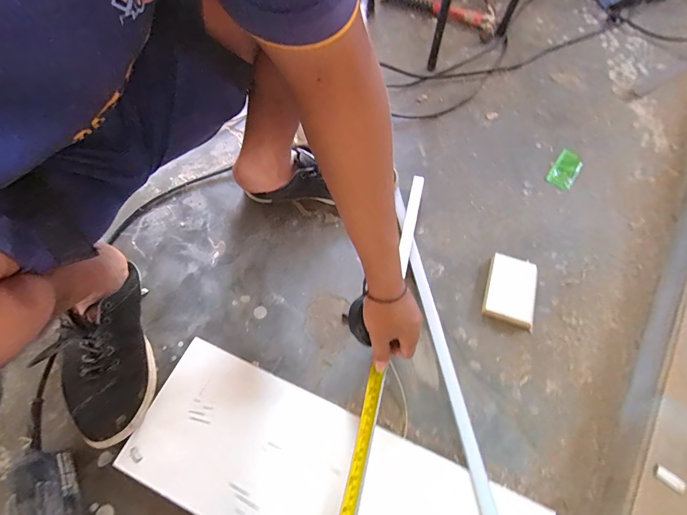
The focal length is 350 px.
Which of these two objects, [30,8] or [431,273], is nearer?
[30,8]

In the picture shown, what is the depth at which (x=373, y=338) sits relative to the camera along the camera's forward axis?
1.402 ft

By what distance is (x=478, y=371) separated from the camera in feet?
1.601

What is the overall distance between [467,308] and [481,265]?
80 millimetres

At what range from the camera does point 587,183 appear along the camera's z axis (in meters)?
0.639

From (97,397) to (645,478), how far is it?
0.637 meters

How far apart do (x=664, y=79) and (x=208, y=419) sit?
1.132 metres

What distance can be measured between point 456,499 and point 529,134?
640mm

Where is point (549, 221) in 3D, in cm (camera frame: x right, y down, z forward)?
(35.7, -6.2, 60.1)

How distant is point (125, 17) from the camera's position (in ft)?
0.641

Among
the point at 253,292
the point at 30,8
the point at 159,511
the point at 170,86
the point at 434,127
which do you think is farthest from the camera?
the point at 434,127

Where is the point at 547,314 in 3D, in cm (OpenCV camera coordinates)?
(30.5, 8.6, 51.9)

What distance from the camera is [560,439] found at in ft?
1.473

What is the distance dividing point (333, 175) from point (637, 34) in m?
0.939

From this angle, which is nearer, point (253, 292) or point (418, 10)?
point (253, 292)

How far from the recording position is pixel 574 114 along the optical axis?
714 mm

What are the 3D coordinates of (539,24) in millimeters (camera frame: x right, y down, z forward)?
(499, -593, 882)

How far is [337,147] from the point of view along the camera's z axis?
0.309 metres

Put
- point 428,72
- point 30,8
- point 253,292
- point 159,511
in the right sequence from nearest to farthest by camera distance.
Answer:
point 30,8, point 159,511, point 253,292, point 428,72

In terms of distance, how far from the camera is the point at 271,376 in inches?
18.27

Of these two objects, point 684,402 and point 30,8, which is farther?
point 684,402

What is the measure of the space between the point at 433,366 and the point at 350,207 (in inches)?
10.89

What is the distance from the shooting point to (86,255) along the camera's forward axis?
0.256 metres
